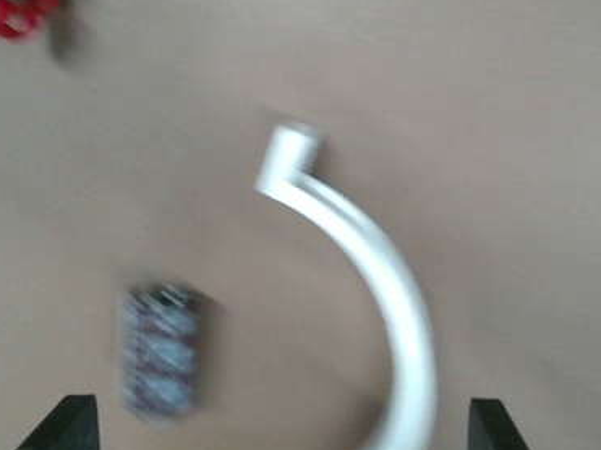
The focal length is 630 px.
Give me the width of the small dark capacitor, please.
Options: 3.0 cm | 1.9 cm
3.0 cm
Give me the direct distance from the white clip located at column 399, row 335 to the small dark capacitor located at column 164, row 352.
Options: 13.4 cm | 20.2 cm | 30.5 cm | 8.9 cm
8.9 cm
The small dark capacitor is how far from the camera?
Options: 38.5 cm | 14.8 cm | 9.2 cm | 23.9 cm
23.9 cm
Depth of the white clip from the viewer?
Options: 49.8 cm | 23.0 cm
23.0 cm
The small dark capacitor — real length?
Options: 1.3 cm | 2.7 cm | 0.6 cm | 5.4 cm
5.4 cm
